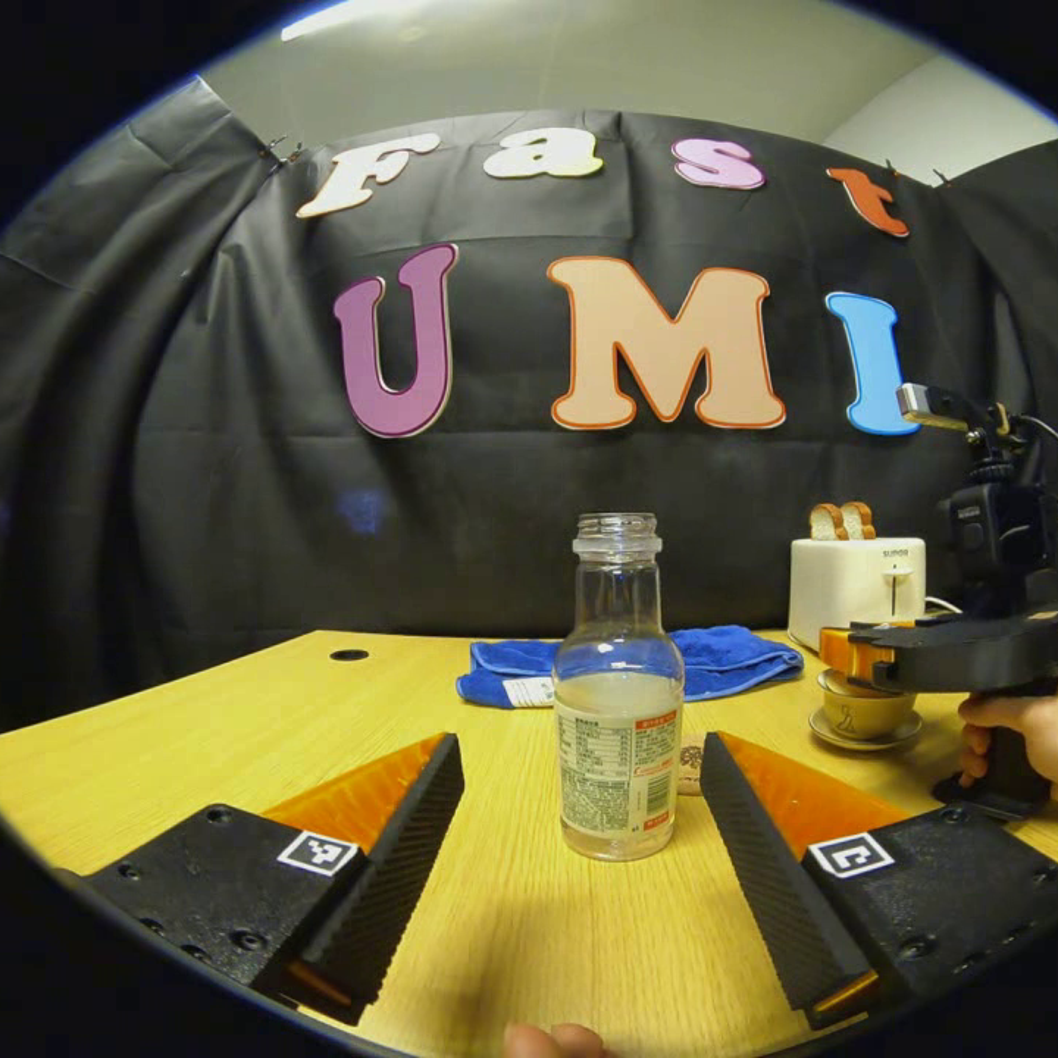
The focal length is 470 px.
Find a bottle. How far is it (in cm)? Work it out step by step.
Position in the image: (616, 663)
Endpoints: (554, 686), (682, 686)
Apparent size = 682 - 554 = 128 px
Actual size ~ 5.3 cm
Depth = focal length * actual size / apparent size = 470 * 5.3 / 128 = 19.5 cm
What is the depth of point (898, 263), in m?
0.586
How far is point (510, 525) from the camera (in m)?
0.640
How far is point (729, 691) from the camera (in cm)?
42.5
